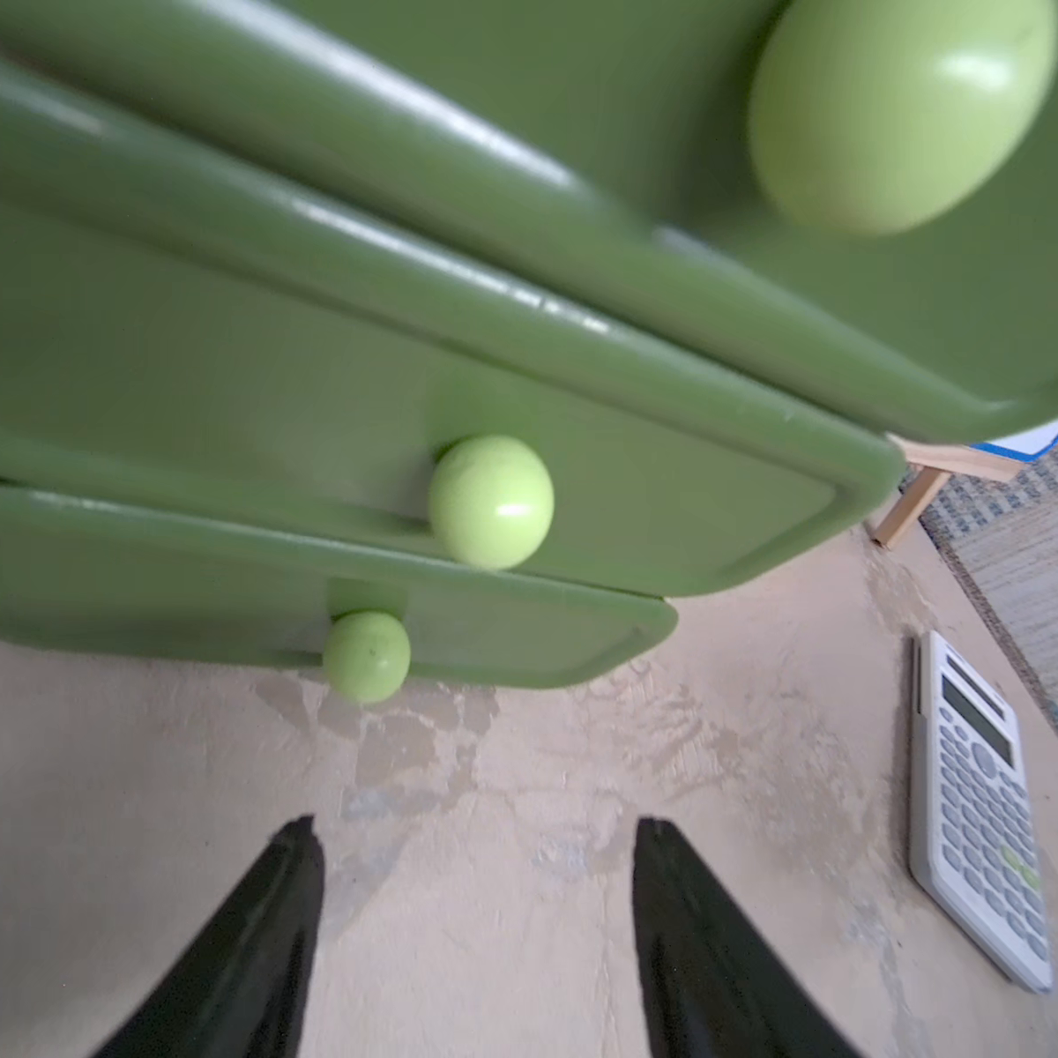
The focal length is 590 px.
What distance is the bottom drawer from the camera at in millimetres?
125

Quick check: width of the light-green knob at (x=366, y=651) in millimetres?
22

Tell me the distance from the viewpoint to the calculator. Report lengths in millimetres.
302

How wide must the gripper open to fit around the round knob at (x=489, y=490) in millimetres?
22

The light-green knob at (x=366, y=651) or the round knob at (x=489, y=490): which one is farther away from the camera?
light-green knob

